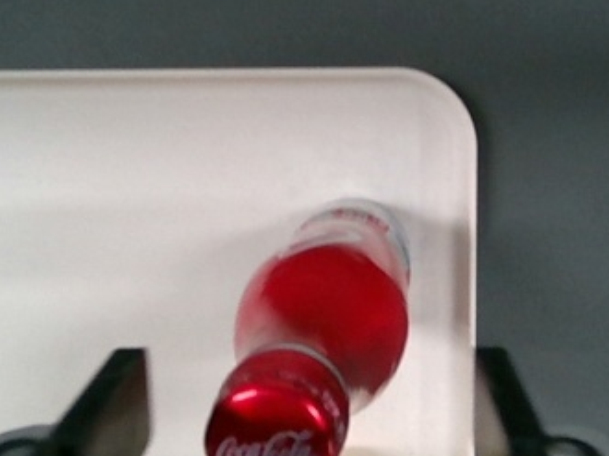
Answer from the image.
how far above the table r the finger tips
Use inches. about 6.2 inches
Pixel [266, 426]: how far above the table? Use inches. about 6.7 inches
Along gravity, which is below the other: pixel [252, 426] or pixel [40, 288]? pixel [40, 288]
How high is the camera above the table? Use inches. about 12.2 inches
